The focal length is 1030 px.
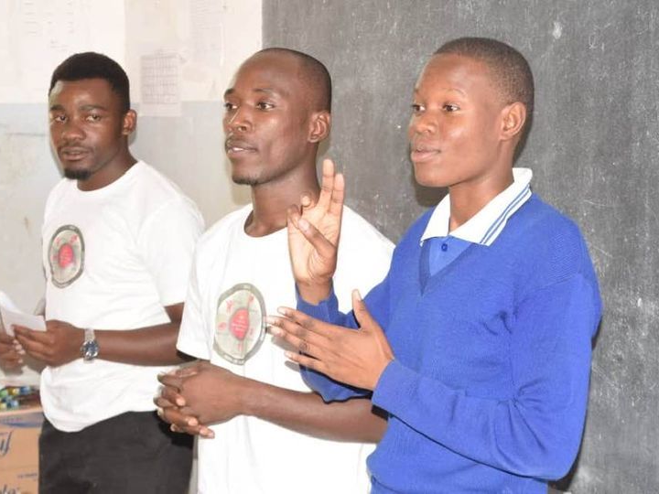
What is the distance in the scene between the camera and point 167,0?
15.1 feet

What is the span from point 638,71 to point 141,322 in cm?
183

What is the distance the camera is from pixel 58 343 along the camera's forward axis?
3.15m

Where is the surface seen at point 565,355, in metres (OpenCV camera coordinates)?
(0.35, 0.16, 1.54)

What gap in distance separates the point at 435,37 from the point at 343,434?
113 centimetres

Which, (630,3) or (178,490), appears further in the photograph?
(178,490)

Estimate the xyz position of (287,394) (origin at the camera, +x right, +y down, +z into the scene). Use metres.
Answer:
(-0.09, 0.31, 2.18)

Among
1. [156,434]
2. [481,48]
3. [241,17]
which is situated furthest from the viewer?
[241,17]

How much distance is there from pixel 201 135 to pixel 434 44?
1.76 meters

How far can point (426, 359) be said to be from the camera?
173 cm

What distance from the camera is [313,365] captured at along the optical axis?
5.75 ft

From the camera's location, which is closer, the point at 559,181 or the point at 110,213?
the point at 559,181

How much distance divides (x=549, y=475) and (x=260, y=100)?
3.99 feet

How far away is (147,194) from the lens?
10.8 ft

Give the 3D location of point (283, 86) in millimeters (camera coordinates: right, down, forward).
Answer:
(-111, -385, 2459)

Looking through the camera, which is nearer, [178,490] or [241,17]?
[178,490]

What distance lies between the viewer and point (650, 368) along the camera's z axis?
1.98 metres

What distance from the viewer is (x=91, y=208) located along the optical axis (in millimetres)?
3352

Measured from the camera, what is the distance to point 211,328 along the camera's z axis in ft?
7.95

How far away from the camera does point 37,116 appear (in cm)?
510

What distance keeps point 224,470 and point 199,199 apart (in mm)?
2148

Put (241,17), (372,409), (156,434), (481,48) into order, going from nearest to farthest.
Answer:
(481,48) → (372,409) → (156,434) → (241,17)

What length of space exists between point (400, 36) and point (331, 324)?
4.31ft
